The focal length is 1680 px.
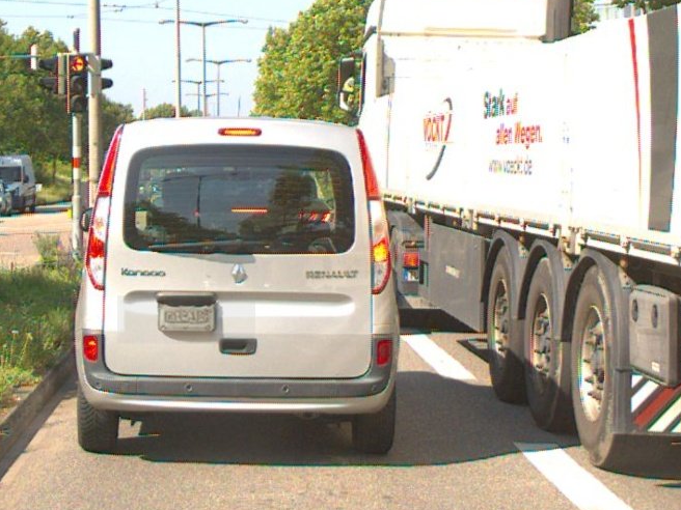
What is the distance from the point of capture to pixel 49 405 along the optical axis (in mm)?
10954

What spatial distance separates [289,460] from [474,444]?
127 centimetres

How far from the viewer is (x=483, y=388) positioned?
12.2 metres

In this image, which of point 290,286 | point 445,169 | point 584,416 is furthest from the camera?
point 445,169

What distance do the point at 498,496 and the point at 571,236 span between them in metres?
1.85

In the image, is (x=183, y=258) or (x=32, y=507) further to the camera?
(x=183, y=258)

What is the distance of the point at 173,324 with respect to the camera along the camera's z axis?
882 centimetres

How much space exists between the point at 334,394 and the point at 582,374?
152 centimetres

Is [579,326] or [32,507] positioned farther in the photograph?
[579,326]

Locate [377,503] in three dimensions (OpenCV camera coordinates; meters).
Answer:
(0.18, 1.15, 8.24)

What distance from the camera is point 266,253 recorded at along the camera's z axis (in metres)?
8.73

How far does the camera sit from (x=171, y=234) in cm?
885

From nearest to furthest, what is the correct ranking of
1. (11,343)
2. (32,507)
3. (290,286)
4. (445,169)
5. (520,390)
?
(32,507), (290,286), (520,390), (11,343), (445,169)

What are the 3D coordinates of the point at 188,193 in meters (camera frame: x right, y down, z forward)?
(-0.96, -0.37, 10.55)

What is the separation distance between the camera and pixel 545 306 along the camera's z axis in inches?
417

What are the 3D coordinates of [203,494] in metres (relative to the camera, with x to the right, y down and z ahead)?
(-0.66, 1.10, 8.09)

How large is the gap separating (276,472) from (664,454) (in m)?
2.00

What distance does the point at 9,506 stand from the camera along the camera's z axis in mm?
7605

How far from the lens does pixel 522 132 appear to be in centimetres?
1108

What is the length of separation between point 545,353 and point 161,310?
2.93m

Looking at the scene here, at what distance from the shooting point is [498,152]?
38.5ft

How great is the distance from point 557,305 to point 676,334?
7.94ft

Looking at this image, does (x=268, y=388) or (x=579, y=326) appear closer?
(x=268, y=388)
